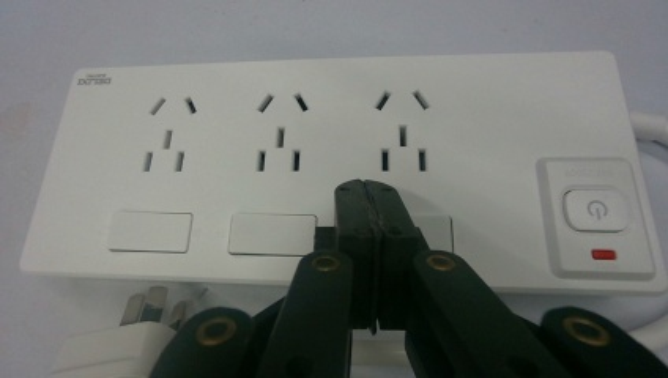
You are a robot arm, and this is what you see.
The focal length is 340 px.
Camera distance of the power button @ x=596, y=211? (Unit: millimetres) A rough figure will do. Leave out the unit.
106
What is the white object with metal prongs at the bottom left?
plug
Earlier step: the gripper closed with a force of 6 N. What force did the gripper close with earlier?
6 N
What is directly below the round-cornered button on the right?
a small red light
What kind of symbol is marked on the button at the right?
power
